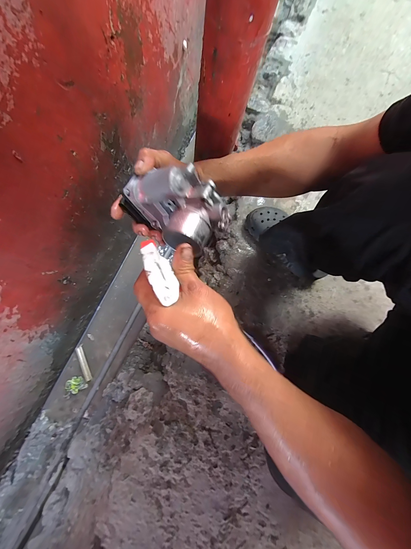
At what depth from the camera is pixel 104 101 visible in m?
0.50

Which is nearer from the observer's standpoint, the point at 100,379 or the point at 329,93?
the point at 100,379

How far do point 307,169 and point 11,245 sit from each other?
22.42 inches

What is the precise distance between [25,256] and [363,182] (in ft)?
2.07

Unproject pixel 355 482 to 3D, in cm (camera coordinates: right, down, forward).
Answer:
(12.3, 17.1, 17.8)

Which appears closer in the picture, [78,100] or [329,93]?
[78,100]

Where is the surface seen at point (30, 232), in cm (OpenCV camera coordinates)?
(-38.4, -9.2, 47.4)

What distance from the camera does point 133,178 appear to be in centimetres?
29.7

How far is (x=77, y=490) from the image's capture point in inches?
23.14

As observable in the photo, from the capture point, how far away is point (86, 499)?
57.5 cm

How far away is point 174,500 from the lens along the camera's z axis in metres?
0.52

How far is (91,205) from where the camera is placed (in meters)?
0.63

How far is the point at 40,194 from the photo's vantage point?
1.491 ft

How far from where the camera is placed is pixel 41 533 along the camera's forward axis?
0.67 m

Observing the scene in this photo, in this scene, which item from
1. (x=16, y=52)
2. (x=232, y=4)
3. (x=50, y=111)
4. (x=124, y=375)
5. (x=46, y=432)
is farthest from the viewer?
(x=46, y=432)

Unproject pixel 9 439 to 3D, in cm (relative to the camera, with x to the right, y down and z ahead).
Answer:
(-68.1, 57.1, 75.3)

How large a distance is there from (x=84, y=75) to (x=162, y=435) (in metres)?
0.81

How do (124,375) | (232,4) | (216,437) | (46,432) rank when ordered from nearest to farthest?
(232,4)
(216,437)
(124,375)
(46,432)

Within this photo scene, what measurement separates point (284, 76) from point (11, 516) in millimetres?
1948

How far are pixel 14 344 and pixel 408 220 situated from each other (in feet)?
2.66

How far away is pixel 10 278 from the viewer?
472 mm

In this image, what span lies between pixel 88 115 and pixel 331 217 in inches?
21.42

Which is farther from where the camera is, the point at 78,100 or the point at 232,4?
the point at 78,100
